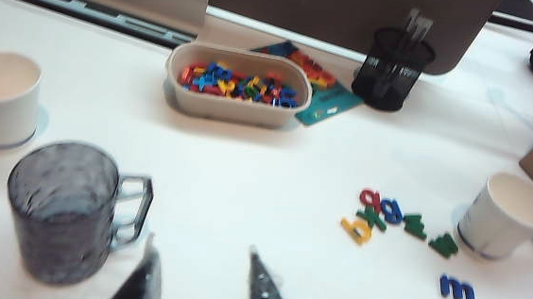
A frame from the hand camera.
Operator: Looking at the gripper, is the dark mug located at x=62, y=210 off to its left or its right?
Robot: Left!
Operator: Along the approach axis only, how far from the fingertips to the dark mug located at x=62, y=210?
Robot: About 21.2 cm.
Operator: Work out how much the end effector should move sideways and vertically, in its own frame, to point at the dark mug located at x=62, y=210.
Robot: 15.8 cm left and 21.6 cm down.
